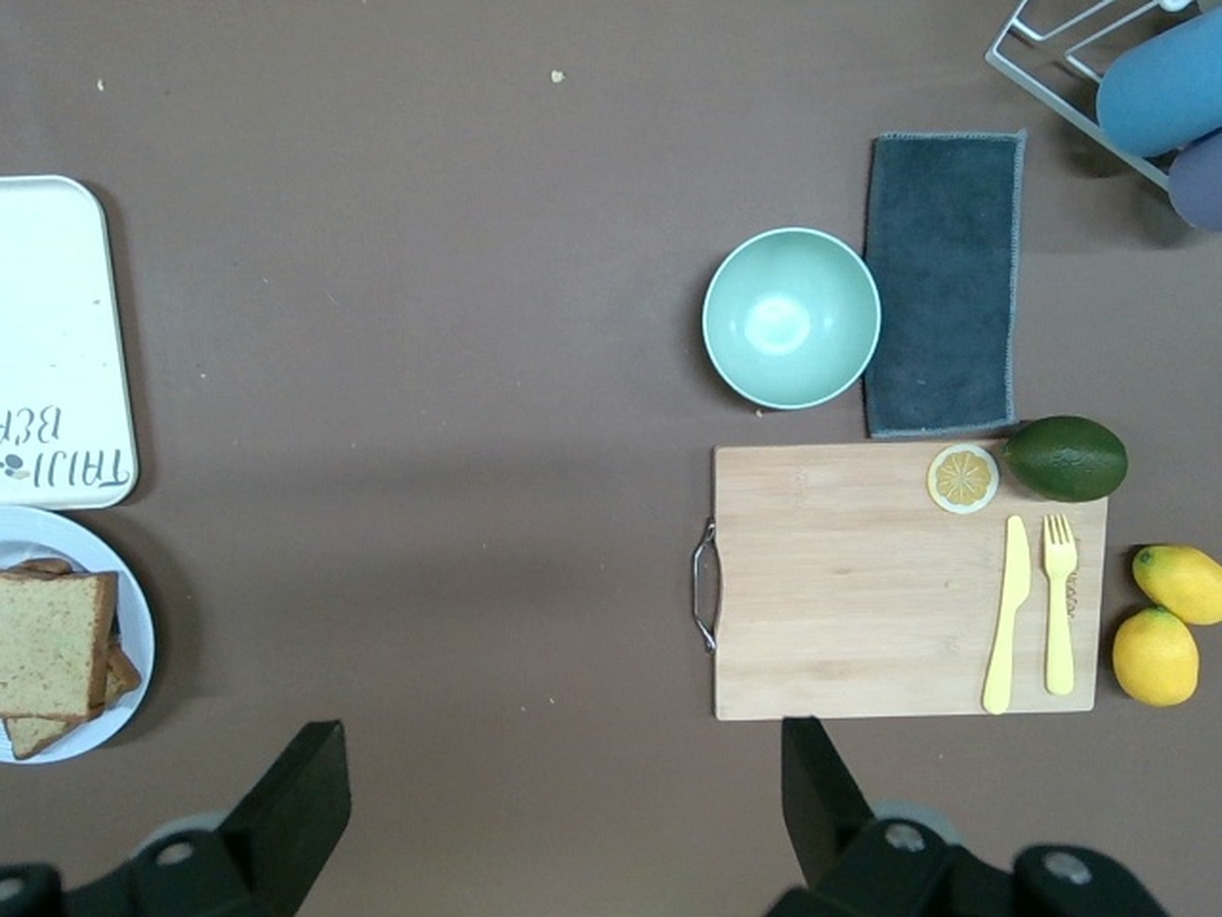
I'd like to know the distance between the mint-green bowl at x=791, y=300 and the lemon slice at x=961, y=478. Answer in a sentence.
=> Going straight from the mint-green bowl at x=791, y=300 to the lemon slice at x=961, y=478 covers 20.4 cm.
Grasp planning: width of the mint-green bowl at x=791, y=300? Answer in a sentence.
=> The real-world width of the mint-green bowl at x=791, y=300 is close to 13.1 cm.
Depth estimate for the mint-green bowl at x=791, y=300, please. Answer in a sentence.
=> Along the camera's viewing axis, the mint-green bowl at x=791, y=300 is 58.5 cm out.
How far is the yellow plastic fork at x=1058, y=535 from the yellow plastic knife at x=1016, y=581? Answer in a sentence.
=> The distance from the yellow plastic fork at x=1058, y=535 to the yellow plastic knife at x=1016, y=581 is 5.1 cm.
I'm curious how wide the lemon slice at x=961, y=478 is. Tell me briefly.
=> The width of the lemon slice at x=961, y=478 is 5.7 cm.
Could you estimate how far the plate at x=31, y=533 is from the camera? Answer in a sentence.
=> From the lens, the plate at x=31, y=533 is about 59.3 cm away.
How far into the scene is the lemon slice at x=961, y=478, counting from the camera? Answer in a sentence.
=> The camera is separated from the lemon slice at x=961, y=478 by 60.5 cm.
